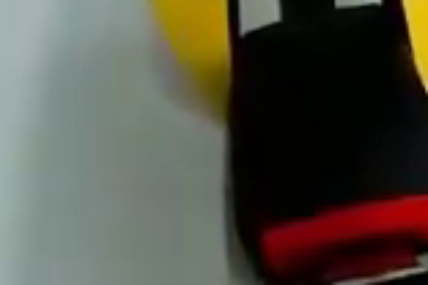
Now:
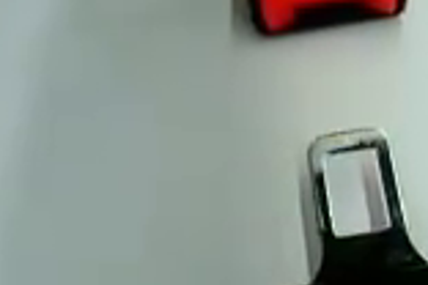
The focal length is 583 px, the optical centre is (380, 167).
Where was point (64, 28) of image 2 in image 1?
[25, 242]
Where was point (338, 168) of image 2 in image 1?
out of view
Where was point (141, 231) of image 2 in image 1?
out of view
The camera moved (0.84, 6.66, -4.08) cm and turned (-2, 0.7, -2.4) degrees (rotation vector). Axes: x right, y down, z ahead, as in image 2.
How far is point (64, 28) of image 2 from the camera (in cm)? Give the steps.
In image 1: (25, 242)
Lens distortion: too large to triangulate
Depth by eye ≈ 19.6 cm
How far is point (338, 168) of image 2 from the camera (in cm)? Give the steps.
In image 1: out of view, so can't triangulate
Depth by eye ≈ 15.8 cm
